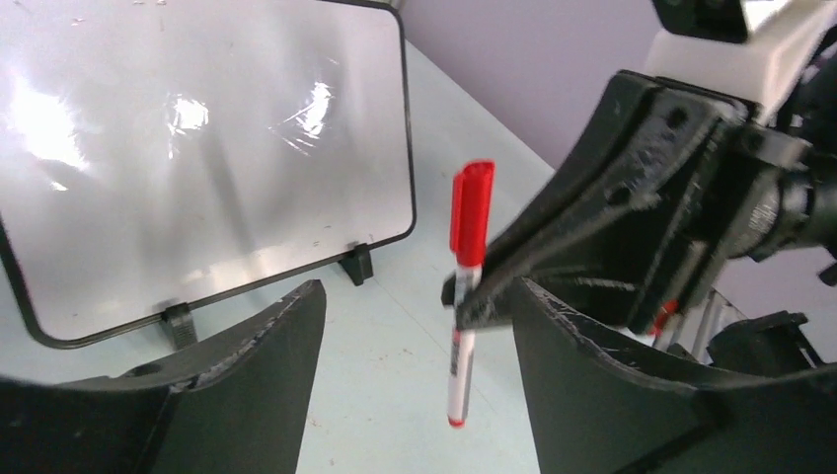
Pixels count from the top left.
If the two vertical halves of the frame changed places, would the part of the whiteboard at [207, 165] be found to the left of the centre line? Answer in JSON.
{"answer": "no"}
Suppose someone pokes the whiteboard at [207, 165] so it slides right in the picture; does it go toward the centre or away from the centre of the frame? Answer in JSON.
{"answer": "toward the centre"}
